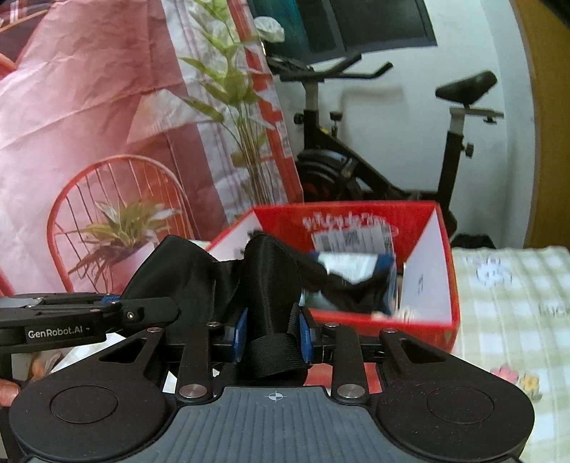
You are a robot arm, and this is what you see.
With point [402, 230] as zero, what's the depth of point [340, 151]? Report lengths in centimeters.
Answer: Point [340, 151] sits 69 cm further back.
Range to point [126, 122]? Report lengths in centimeters.
Answer: Roughly 55 cm from the viewpoint.
Need depth of point [416, 152] from the camera. Report lengths in centimeters.
Answer: 110 cm.
how much further is point [239, 41] than point [150, 277] from the cam
Report lengths in centimeters.
Answer: The gap is 61 cm.
How far is point [231, 156] from me, looking through this camera? Report lengths in centimeters.
Answer: It's roughly 84 cm from the lens.
How far is point [340, 151] located from point [416, 152]? Report lengths in centimeters.
Answer: My estimate is 38 cm.
